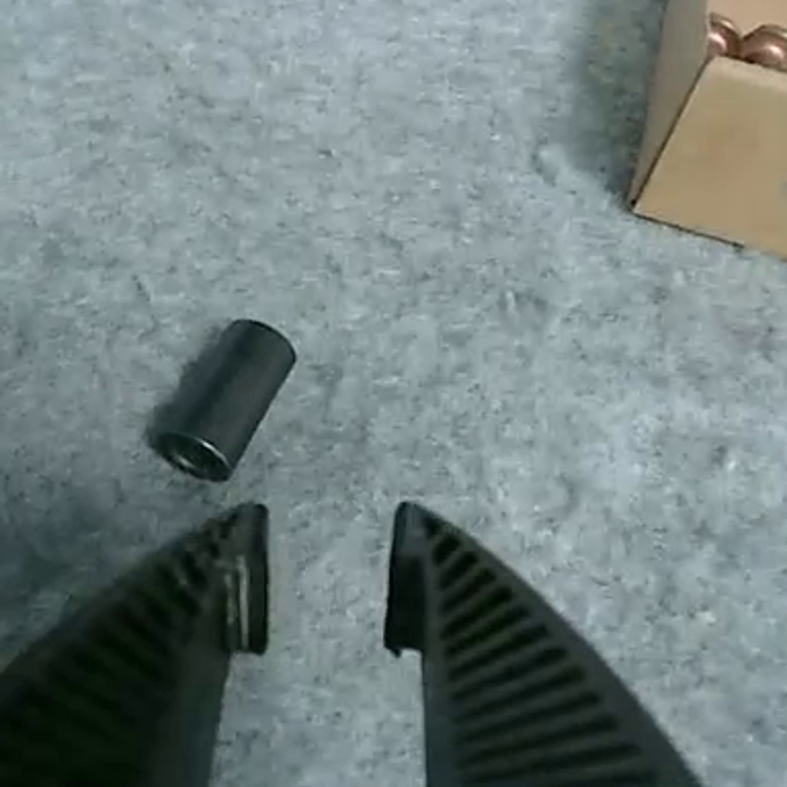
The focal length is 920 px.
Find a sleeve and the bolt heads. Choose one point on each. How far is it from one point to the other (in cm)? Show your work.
Sleeve: pixel (226, 396), depth: about 19.7 cm
Bolt heads: pixel (769, 48), depth: about 28.9 cm
Difference in the image plane: about 18.9 cm
Depth difference = 28.9 - 19.7 = 9.2 cm
Straight-line distance = sqrt(difference in the image plane^2 + depth difference^2) = sqrt(18.9^2 + 9.2^2) = 21.0 cm
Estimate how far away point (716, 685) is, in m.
0.185
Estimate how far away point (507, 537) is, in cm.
19.9
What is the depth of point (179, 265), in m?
0.234
